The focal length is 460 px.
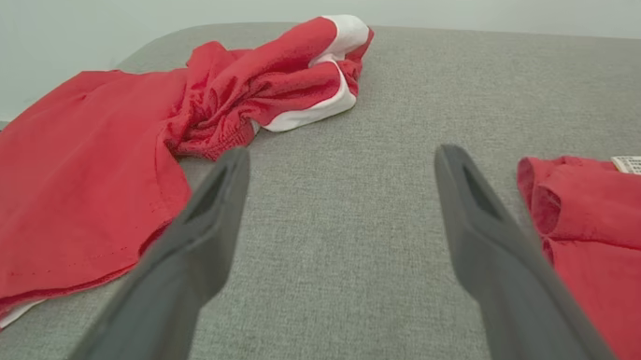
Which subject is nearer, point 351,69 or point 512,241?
point 512,241

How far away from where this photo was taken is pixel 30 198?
257 mm

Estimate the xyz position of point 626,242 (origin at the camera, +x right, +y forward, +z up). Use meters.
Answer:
(0.143, 0.208, -0.030)

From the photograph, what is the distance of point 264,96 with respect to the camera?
291 mm

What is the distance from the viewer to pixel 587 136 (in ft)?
0.946

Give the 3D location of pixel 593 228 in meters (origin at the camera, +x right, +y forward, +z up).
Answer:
(0.128, 0.210, -0.023)

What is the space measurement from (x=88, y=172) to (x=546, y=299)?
26.6cm

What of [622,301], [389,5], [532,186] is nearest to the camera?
[622,301]

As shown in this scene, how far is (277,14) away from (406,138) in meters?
0.440

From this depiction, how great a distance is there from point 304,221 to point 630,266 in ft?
0.517

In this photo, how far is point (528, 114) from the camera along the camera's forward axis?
12.26 inches

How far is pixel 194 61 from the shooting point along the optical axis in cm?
31.7

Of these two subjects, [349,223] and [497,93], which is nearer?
[349,223]

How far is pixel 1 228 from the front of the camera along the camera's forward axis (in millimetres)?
247

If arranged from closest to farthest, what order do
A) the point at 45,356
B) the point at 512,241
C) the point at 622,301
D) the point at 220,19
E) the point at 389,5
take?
the point at 512,241 → the point at 622,301 → the point at 45,356 → the point at 389,5 → the point at 220,19

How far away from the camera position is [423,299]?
0.216 m

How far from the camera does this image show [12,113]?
861 mm

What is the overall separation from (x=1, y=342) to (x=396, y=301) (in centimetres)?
18.5

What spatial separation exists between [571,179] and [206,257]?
20.3cm

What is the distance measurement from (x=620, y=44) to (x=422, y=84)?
0.736 ft

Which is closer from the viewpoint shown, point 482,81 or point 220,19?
point 482,81

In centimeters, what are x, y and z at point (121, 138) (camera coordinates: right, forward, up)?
(-12.2, 28.3, 2.6)

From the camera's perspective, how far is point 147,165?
10.27 inches
